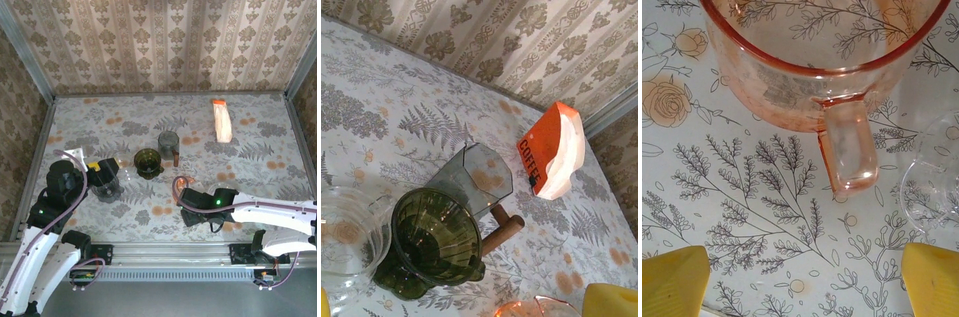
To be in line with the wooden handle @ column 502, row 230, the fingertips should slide 6.2 centimetres to the right.
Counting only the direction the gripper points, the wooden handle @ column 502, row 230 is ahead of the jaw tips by 24.8 centimetres.
